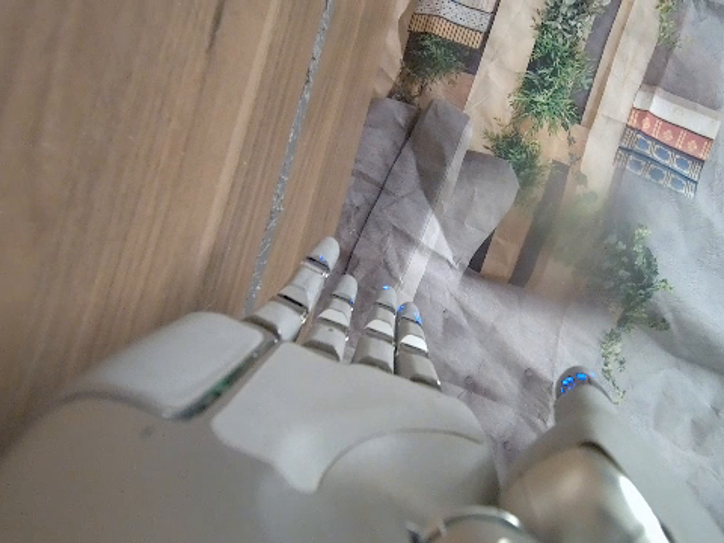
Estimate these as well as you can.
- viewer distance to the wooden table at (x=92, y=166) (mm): 124
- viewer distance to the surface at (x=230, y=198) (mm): 212
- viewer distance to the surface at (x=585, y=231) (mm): 479
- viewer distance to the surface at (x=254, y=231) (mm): 254
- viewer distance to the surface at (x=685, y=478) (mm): 456
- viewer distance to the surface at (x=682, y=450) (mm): 471
